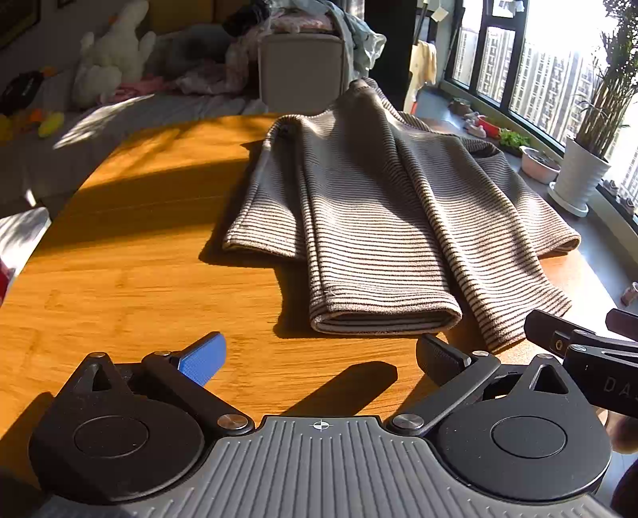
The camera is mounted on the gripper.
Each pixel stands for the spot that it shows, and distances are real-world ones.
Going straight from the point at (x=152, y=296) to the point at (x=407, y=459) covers 186mm.
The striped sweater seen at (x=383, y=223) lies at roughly 217mm from the camera.
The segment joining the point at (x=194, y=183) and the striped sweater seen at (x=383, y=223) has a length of 197mm.
